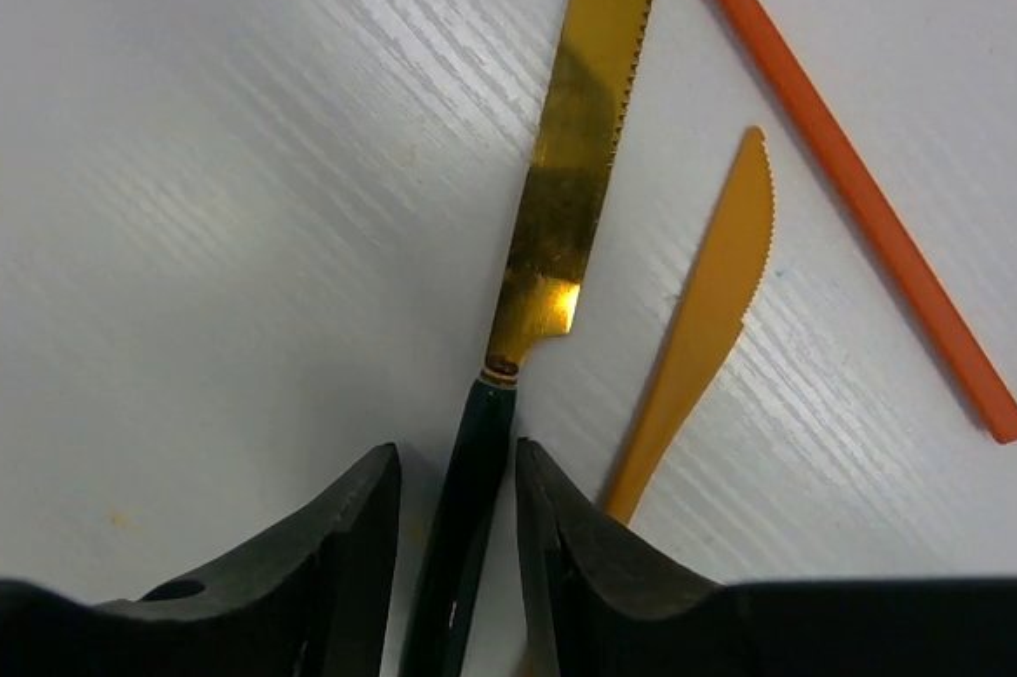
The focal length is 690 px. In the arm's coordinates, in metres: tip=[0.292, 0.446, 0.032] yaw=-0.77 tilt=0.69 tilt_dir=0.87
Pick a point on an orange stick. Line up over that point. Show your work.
Orange stick: at (815, 122)
Where the gripper would land: (456, 455)
Offset right in the image ≈ 0.069 m
Offset up in the image ≈ 0.067 m
Image right, in the arm's axes = (cos(yaw), sin(yaw)) = (cos(-0.77), sin(-0.77)) = (0.718, -0.696)
Image up, in the arm's axes = (-sin(yaw), cos(yaw)) = (0.696, 0.718)
Move = offset right × image right + offset up × image up = 0.069 × (0.718, -0.696) + 0.067 × (0.696, 0.718) = (0.096, 0.000) m
New position = tip + move = (0.292, 0.446) + (0.096, 0.000) = (0.388, 0.446) m
Length of the move = √(0.096² + 0.000²) = 0.096 m
Lined up before moving (within 0.02 m)? 0.096 ≥ 0.02, so no
